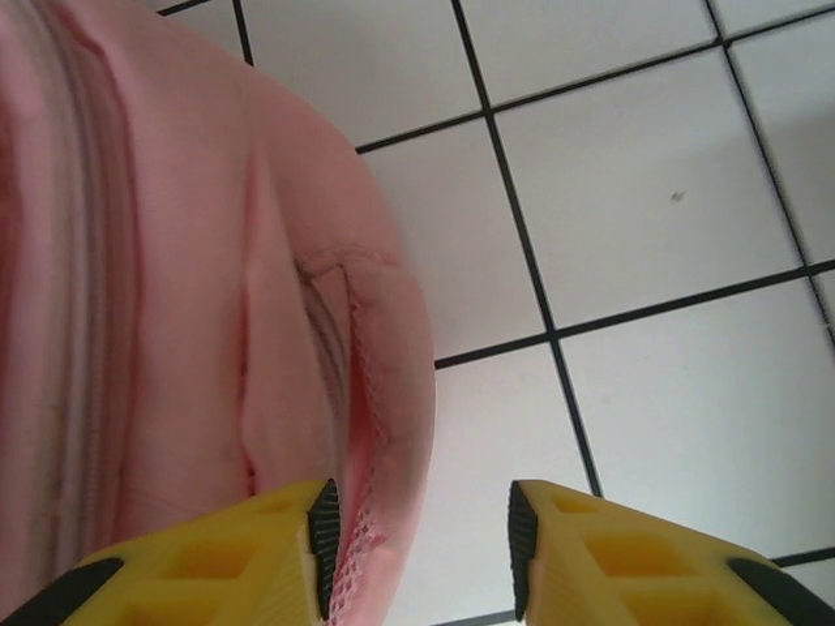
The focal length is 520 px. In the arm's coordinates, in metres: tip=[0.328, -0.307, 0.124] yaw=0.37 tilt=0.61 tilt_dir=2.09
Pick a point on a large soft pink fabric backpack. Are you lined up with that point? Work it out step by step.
Large soft pink fabric backpack: pixel (215, 329)
Going straight down, the gripper lands at: (450, 442)
Gap right in the image ≈ -0.047 m
Gap up in the image ≈ 0.033 m
Image right, in the arm's axes = (cos(yaw), sin(yaw)) = (cos(0.37), sin(0.37)) = (0.932, 0.362)
Image up, in the arm's axes = (-sin(yaw), cos(yaw)) = (-0.362, 0.932)
Move = gap right × image right + gap up × image up = -0.047 × (0.932, 0.362) + 0.033 × (-0.362, 0.932) = (-0.056, 0.014) m
Goal = tip + move = (0.328, -0.307) + (-0.056, 0.014) = (0.272, -0.293) m
Length of the move = √((-0.056)² + 0.014²) = 0.058 m
Lined up (within 0.02 m)? 0.058 ≥ 0.02, so no
